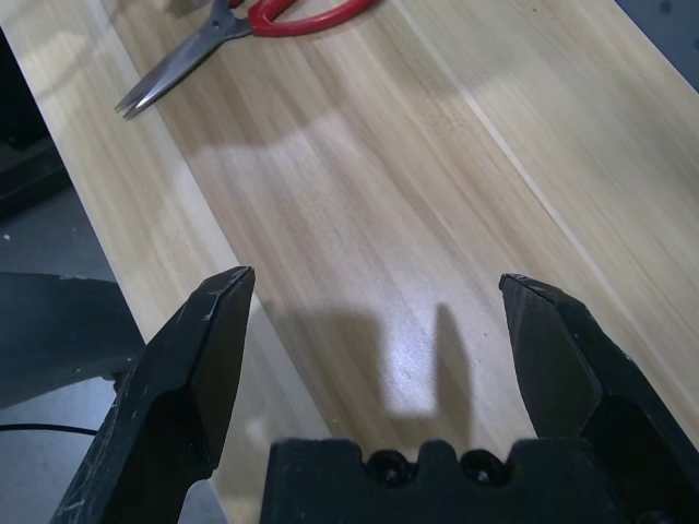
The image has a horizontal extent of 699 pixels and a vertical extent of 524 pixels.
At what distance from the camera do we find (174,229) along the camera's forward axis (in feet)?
0.67

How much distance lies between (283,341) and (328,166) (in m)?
0.08

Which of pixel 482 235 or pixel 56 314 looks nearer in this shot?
pixel 482 235

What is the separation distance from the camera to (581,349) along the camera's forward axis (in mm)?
87

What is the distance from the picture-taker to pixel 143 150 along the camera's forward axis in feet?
0.71

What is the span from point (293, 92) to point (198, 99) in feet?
0.16

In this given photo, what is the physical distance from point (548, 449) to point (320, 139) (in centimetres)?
17.6

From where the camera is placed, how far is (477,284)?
7.38 inches

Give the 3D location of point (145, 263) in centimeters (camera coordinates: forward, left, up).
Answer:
(20.1, 9.2, -0.2)

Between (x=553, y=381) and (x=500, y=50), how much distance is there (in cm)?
18.2

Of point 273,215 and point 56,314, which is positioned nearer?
point 273,215

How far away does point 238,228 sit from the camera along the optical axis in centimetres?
20.2

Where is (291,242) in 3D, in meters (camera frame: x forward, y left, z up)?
(0.198, 0.024, 0.007)

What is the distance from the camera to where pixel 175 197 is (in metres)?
0.21

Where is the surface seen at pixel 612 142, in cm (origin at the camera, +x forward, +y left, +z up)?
(20.0, -12.5, 5.4)

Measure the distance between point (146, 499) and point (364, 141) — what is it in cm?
17.4

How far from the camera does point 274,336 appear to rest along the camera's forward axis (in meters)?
0.19

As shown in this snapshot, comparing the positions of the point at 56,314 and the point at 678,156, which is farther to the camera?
the point at 56,314

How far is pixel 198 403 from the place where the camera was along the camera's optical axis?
8.0 centimetres

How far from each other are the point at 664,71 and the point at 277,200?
0.640 ft

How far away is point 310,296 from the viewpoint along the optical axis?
19.1cm
